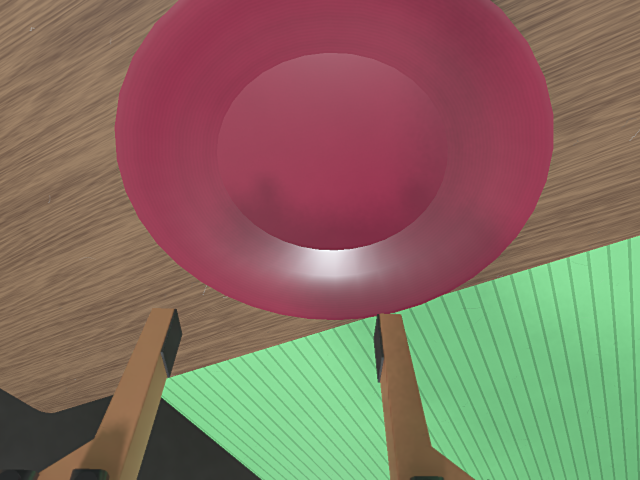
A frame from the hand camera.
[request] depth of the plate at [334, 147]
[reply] It's about 0.238 meters away.
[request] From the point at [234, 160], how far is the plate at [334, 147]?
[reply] I get 0.051 meters.
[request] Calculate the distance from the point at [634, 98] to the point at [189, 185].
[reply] approx 0.214 meters
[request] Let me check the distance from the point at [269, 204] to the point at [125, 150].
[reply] Roughly 0.076 meters in a straight line.
